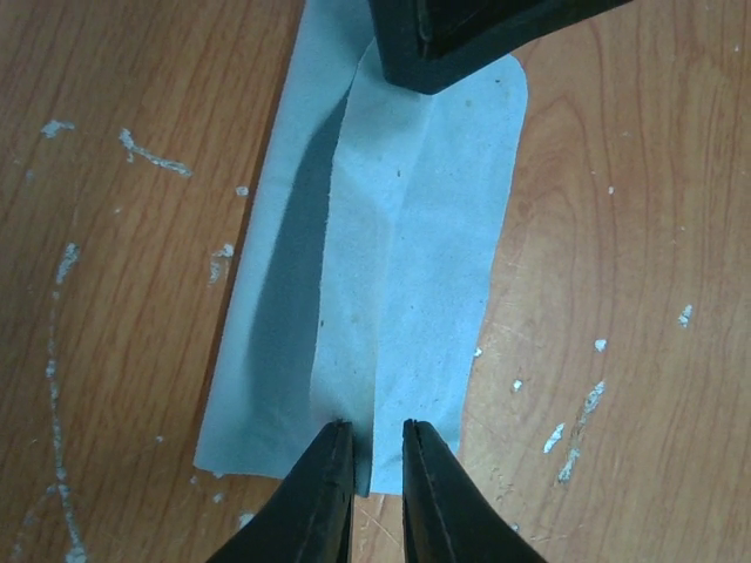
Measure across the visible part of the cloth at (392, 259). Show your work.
Physical size ≈ 6.9 cm
Edge pixels: (248, 227), (489, 282)
Size in the image = sqrt((489 - 248)^2 + (282 - 227)^2) = 247 px
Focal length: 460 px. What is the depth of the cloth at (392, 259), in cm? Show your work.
Depth = focal length * physical size / size in the image = 460 * 6.9 / 247 = 12.9 cm
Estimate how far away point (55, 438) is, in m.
0.112
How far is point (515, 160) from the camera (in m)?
0.138
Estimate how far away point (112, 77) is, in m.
0.119
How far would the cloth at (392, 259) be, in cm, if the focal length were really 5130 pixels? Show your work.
Depth = focal length * physical size / size in the image = 5130 * 6.9 / 247 = 143.3 cm
